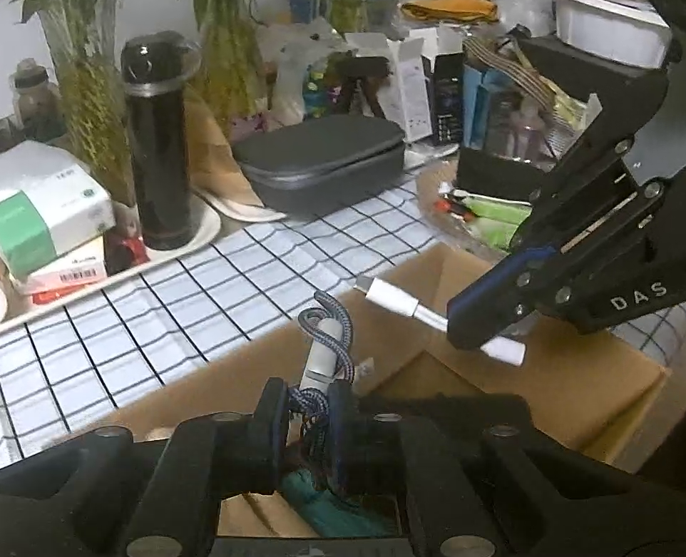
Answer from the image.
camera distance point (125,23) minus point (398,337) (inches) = 26.0
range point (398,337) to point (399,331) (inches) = 0.2
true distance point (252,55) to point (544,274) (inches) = 25.8
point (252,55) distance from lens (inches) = 28.3
